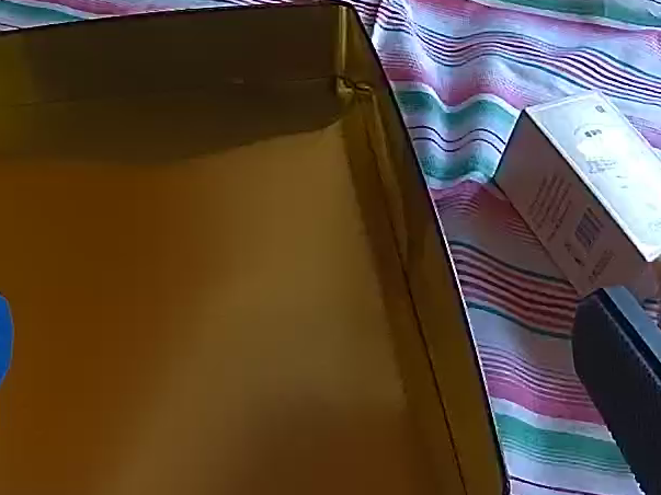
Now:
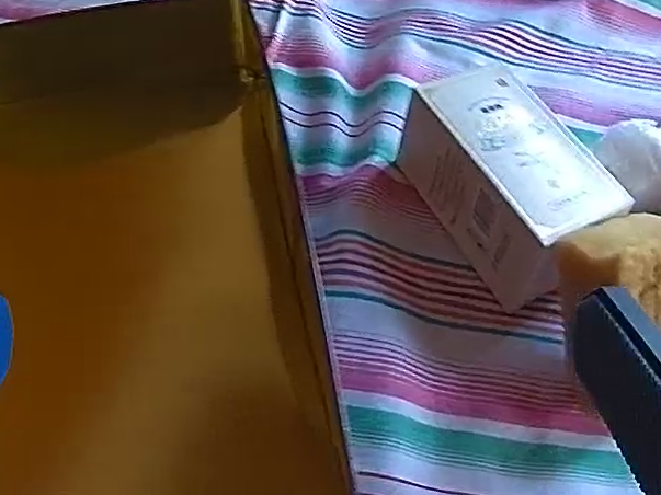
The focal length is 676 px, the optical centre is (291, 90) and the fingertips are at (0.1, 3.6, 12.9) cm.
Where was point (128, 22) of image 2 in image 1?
[227, 26]
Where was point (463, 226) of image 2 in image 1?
[561, 241]
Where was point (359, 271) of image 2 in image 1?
[469, 281]
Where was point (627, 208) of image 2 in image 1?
out of view
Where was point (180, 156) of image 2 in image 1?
[273, 161]
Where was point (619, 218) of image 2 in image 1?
out of view
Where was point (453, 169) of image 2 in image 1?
[559, 189]
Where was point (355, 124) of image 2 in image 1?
[451, 139]
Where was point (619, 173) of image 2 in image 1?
out of view
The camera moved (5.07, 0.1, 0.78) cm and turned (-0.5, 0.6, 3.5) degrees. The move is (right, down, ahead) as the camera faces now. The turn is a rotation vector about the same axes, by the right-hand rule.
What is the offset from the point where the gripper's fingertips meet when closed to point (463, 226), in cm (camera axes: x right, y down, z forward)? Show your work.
In image 1: (561, 241)
Lens distortion: too large to triangulate
Estimated depth ≈ 27.9 cm
Right of the camera ≈ 7.4 cm
Down from the camera ≈ 5.8 cm
Offset = (right, down, depth) − fingertips = (7.4, 5.8, 27.9) − (0.1, 3.6, 12.9) = (7.3, 2.2, 15.0) cm
Would closing now pinch that exact spot? no
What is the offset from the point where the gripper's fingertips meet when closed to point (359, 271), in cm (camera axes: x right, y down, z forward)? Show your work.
In image 1: (469, 281)
Lens distortion: too large to triangulate
Estimated depth ≈ 27.0 cm
Right of the camera ≈ 2.8 cm
Down from the camera ≈ 7.4 cm
Offset = (right, down, depth) − fingertips = (2.8, 7.4, 27.0) − (0.1, 3.6, 12.9) = (2.7, 3.8, 14.1) cm
Would closing now pinch that exact spot? no
